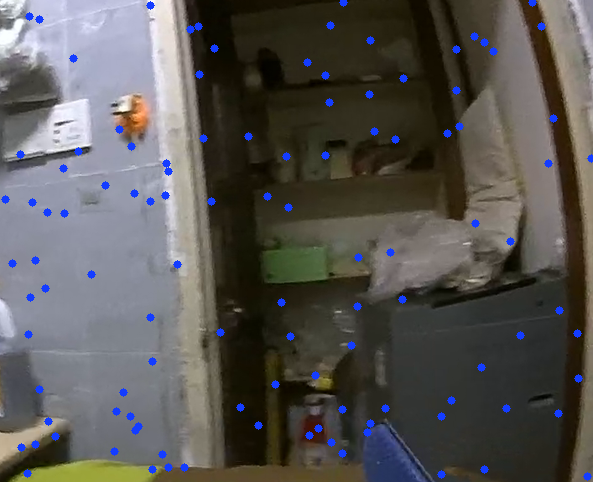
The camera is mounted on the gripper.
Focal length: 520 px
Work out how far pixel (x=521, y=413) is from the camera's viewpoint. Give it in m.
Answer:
1.12 meters
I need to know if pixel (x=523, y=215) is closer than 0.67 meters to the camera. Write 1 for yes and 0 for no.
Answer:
0
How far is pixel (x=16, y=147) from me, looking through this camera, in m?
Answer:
0.79 meters
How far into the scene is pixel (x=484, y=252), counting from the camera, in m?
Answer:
1.23 meters
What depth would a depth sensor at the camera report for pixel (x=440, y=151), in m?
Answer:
1.98 meters
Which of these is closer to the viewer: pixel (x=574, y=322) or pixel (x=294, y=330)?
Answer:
pixel (x=574, y=322)
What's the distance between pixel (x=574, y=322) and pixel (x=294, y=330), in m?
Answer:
1.31 meters
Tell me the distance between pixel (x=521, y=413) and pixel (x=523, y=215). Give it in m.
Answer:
0.61 meters
